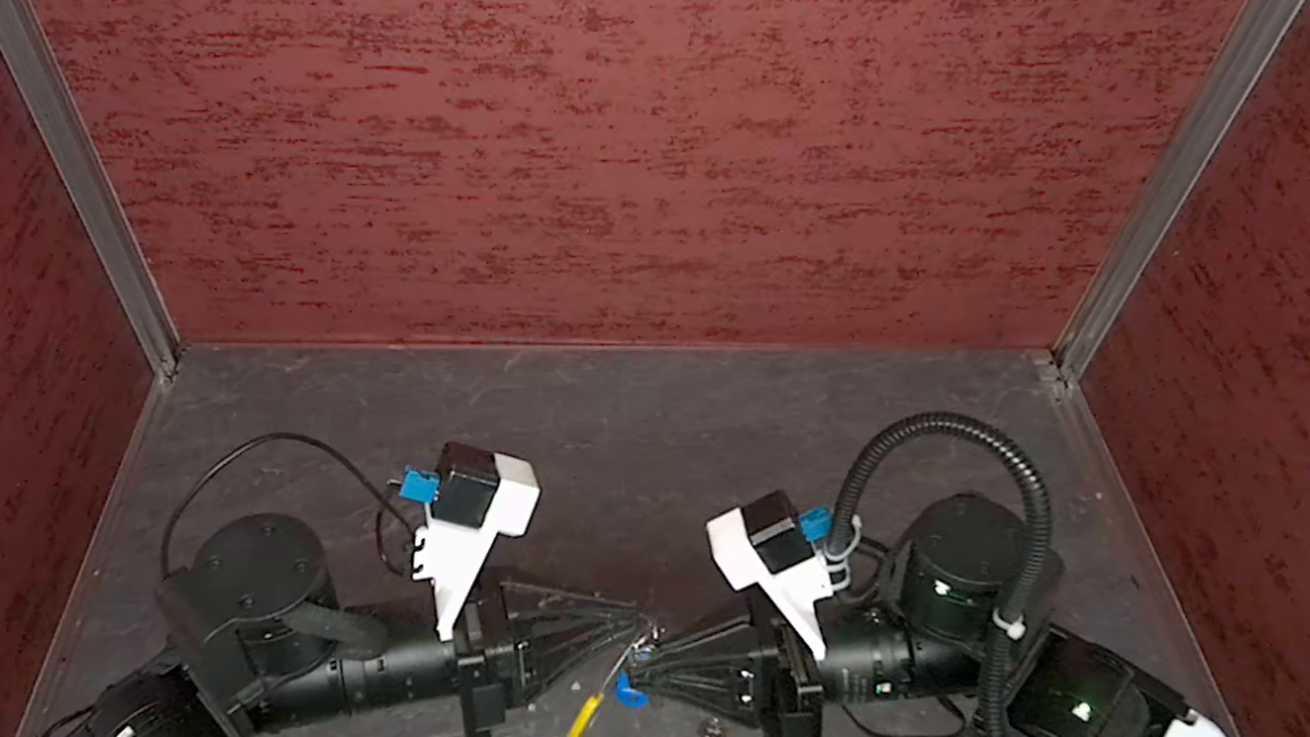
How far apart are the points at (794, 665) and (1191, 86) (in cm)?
85.8
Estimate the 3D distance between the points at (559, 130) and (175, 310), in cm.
57.2
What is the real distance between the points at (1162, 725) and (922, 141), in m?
0.725
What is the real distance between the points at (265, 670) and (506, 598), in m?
0.120
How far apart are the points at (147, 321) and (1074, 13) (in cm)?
110.2
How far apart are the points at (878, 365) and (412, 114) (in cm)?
65.6
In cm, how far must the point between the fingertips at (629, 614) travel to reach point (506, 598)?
7.6
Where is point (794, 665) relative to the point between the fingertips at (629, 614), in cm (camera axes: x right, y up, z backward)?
9.0, -2.7, 0.7
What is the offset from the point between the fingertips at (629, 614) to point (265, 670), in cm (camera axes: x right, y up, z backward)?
-17.1, -1.0, 8.7
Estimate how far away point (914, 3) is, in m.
0.913
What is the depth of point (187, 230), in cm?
112.6
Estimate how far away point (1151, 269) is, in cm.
112.4
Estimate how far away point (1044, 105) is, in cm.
100.1
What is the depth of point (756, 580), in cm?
49.7
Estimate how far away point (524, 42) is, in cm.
94.2
